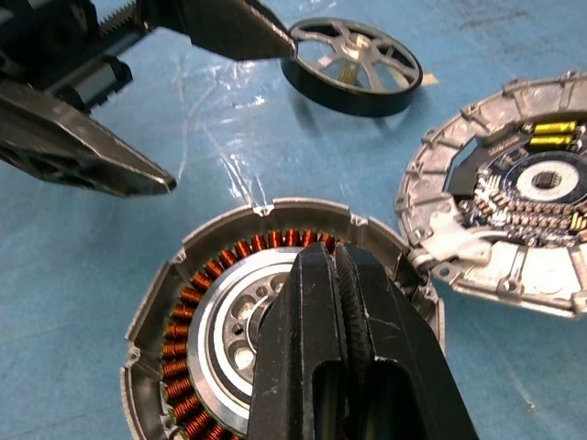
The z-distance from the camera to the point at (189,98) is 25 cm.
In this image, the depth of the point at (71,30) is roughly 13 cm.
Looking at the point at (132,238) and the point at (481,377), the one further back is the point at (132,238).
The range from the camera to the point at (245,99) is 24 cm.
Looking through the camera, the point at (42,339) is about 15 cm away.
The camera depth at the point at (510,92) is 14 cm.
The distance from the point at (42,339) to the point at (481,377) is 17 cm.
